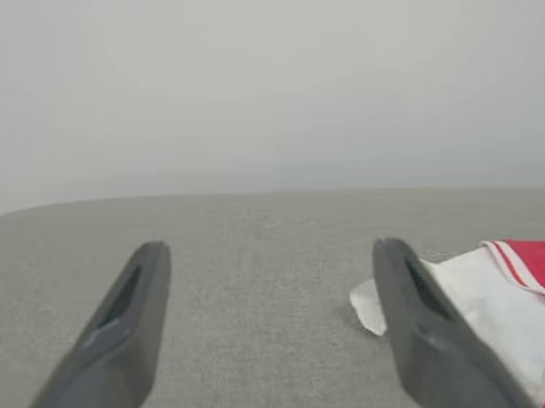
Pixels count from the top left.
Prompt: Is the point at (90, 188) or the point at (10, 316) the nearer one?
Response: The point at (10, 316).

Prompt: depth of the point at (30, 243)
[inches]
Response: Approximately 16.2 inches.

Prompt: Estimate the camera's range to the point at (348, 259). [inches]
Response: 14.2 inches or so.

Prompt: Quick one: depth of the point at (39, 284), in inches?
Response: Roughly 14.3 inches from the viewpoint.

Prompt: Distance from the point at (39, 284) to the point at (544, 85), in inches?
Response: About 21.5 inches, straight-line.

